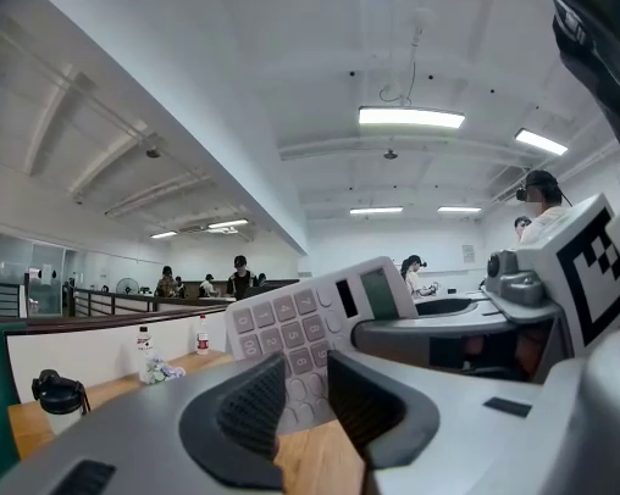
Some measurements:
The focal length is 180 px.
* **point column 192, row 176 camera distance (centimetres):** 321.9
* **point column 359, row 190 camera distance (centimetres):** 422.6
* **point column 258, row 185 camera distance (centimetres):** 211.5
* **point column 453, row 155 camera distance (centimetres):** 280.9
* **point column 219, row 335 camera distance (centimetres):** 108.5
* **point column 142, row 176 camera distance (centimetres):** 295.2
